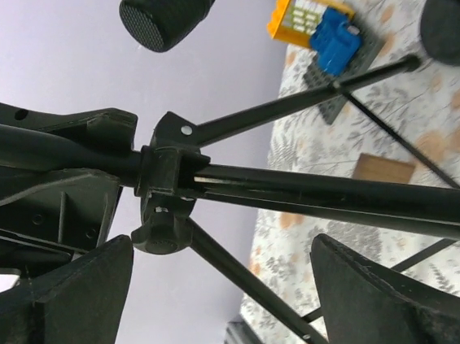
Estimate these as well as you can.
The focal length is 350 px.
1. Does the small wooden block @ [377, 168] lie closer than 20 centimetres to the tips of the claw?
No
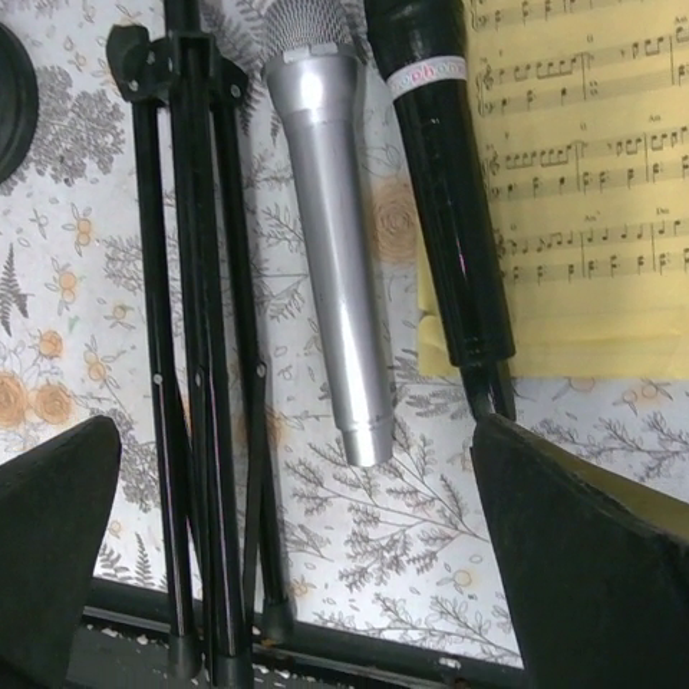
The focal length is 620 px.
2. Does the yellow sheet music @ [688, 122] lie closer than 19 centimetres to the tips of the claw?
No
